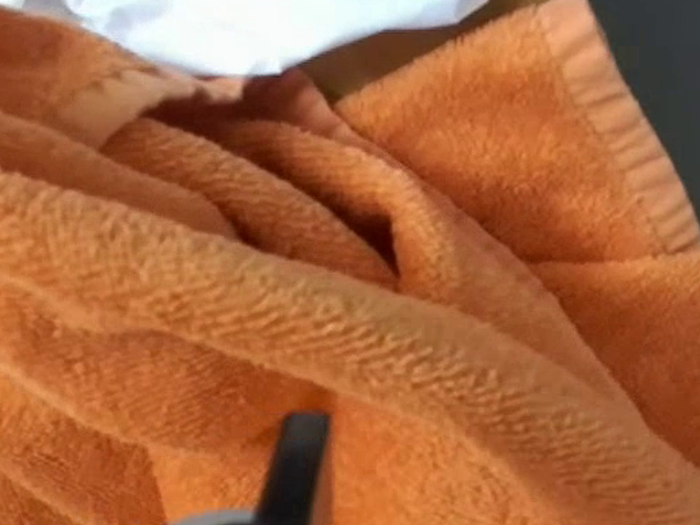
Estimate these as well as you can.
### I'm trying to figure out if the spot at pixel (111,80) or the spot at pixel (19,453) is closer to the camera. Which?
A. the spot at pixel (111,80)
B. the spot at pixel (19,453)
A.

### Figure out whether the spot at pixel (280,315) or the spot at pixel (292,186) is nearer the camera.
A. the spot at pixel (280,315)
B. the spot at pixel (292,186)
A.

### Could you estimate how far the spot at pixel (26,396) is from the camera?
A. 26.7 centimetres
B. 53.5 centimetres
A.

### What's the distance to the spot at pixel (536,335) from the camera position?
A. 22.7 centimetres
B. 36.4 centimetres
A.

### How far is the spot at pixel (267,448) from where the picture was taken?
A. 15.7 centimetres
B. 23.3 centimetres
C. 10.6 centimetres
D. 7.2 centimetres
B.

